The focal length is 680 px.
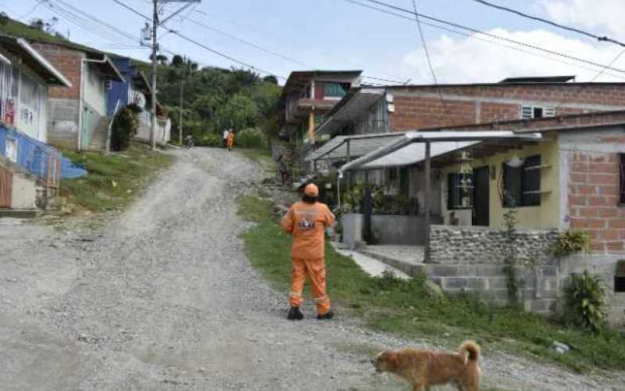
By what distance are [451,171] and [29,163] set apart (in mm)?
12763

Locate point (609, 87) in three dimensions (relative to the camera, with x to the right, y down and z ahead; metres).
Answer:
(10.51, -3.80, 23.98)

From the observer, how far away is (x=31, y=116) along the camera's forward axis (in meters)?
23.8

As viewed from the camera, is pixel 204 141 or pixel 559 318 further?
pixel 204 141

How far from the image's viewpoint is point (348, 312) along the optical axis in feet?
32.0

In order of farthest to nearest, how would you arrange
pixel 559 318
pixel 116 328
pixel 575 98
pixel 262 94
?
pixel 262 94 > pixel 575 98 > pixel 559 318 > pixel 116 328

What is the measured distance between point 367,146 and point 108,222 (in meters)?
7.73

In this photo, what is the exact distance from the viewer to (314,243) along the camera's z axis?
351 inches

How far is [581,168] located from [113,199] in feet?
48.6

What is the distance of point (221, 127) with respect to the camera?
58250 mm

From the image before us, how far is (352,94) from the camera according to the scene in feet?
76.5

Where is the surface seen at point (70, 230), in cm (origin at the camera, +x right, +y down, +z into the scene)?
(-600, 86, 1684)

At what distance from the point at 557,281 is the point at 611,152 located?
281 centimetres

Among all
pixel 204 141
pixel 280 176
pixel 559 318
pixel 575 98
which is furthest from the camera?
pixel 204 141

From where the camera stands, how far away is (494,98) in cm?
2369

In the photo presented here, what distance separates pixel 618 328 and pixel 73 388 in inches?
426

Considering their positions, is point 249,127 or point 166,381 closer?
point 166,381

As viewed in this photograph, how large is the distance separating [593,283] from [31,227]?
42.6ft

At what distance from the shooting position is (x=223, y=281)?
11.6 metres

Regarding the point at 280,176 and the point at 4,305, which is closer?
the point at 4,305

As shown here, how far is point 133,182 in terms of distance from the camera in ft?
85.3

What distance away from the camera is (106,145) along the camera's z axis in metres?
33.0

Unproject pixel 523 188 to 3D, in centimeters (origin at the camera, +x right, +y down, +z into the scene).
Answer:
(474, -15, 1527)
